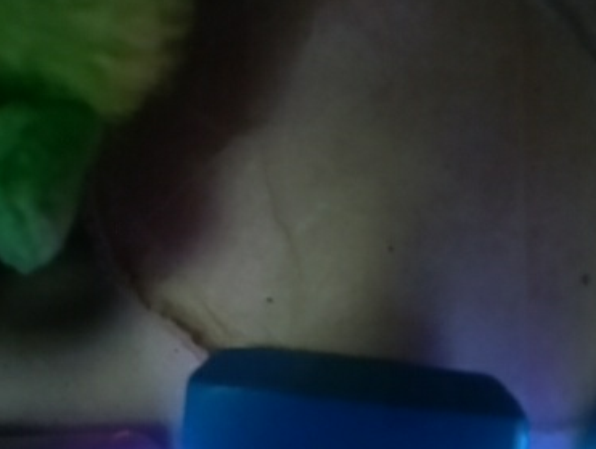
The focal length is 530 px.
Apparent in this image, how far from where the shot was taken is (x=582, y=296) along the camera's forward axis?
7.0 centimetres

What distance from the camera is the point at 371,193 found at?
77 millimetres

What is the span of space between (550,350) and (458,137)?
0.033m

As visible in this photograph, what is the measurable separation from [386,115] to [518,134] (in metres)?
0.019

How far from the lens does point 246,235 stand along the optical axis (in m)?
0.079

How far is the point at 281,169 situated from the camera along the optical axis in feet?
0.259

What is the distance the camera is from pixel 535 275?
7.1 centimetres

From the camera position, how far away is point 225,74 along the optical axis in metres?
0.081

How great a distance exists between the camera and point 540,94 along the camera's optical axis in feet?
0.245

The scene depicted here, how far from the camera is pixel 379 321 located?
74 mm

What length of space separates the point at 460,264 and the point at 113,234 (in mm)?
51

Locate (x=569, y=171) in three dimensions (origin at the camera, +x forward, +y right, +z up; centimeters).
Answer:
(7.2, 3.8, 0.8)

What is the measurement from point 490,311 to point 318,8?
0.166ft

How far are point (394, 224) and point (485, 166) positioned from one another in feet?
0.051

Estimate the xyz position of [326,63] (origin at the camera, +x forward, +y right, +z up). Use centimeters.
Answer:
(8.0, 0.4, 2.3)

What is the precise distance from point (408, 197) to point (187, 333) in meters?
0.038

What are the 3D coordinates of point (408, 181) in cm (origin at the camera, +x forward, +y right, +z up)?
(7.6, 1.6, 0.6)

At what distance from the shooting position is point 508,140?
74 mm
